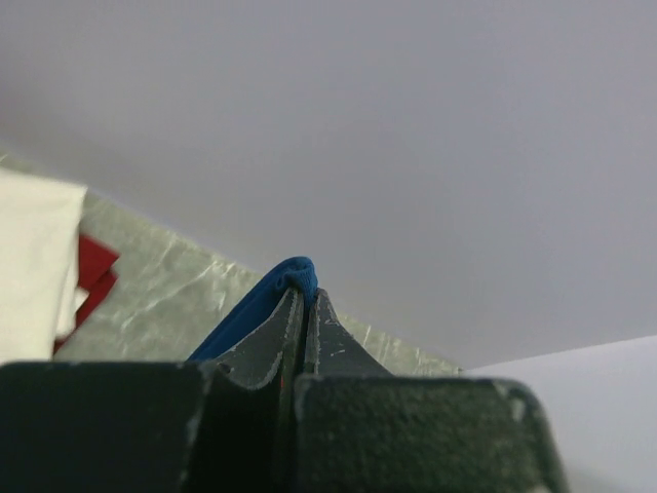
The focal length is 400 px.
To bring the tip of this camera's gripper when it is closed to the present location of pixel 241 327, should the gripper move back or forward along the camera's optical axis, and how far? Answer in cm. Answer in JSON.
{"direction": "forward", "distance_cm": 2.0}

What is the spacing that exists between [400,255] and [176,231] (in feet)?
1.134

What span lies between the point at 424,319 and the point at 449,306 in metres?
0.074

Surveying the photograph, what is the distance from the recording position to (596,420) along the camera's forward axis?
0.774 metres

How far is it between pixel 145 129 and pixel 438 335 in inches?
26.80

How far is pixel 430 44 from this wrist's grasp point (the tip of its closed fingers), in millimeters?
284

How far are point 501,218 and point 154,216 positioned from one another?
19.09 inches

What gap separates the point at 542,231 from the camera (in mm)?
532

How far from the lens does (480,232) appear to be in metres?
0.548

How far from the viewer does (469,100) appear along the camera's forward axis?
1.242ft

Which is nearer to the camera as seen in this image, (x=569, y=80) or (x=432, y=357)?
(x=569, y=80)

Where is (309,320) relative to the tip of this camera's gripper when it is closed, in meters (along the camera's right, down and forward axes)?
(0.001, 0.002, -0.039)

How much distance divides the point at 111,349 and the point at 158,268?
0.128 meters

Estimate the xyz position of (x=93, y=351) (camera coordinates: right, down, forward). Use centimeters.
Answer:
(-28.2, 12.4, 48.2)

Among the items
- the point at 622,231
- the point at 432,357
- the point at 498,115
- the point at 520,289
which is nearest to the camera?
the point at 498,115

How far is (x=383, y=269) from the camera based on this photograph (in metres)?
0.654

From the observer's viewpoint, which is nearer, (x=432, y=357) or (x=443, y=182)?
(x=443, y=182)

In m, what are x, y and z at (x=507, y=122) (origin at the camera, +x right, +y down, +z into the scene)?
(0.179, -0.125, 0.395)

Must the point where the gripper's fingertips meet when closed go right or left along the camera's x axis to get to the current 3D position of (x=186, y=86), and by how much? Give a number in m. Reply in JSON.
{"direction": "left", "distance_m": 0.135}

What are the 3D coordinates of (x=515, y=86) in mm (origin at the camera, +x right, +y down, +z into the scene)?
(172, -148, 362)

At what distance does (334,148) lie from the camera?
0.447 meters

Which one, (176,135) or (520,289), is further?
(520,289)

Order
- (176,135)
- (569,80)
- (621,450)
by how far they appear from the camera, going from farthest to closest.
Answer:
(621,450) → (176,135) → (569,80)

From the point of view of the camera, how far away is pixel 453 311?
756 mm

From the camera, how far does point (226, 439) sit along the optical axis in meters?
0.044

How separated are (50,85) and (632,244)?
733mm

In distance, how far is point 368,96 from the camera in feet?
1.269
